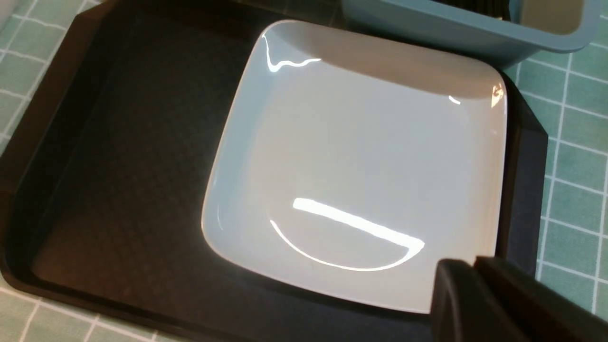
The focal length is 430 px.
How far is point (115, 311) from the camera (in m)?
0.334
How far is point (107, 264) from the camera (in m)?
0.349
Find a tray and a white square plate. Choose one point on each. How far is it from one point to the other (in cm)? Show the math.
Tray: at (106, 163), depth: about 37.7 cm
White square plate: at (353, 195), depth: about 37.7 cm
Difference across the image: about 21.7 cm
Depth difference = 37.7 - 37.7 = 0.0 cm
Total distance = sqrt(difference across the image^2 + depth difference^2) = sqrt(21.7^2 + 0.0^2) = 21.7 cm
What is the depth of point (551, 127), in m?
0.418
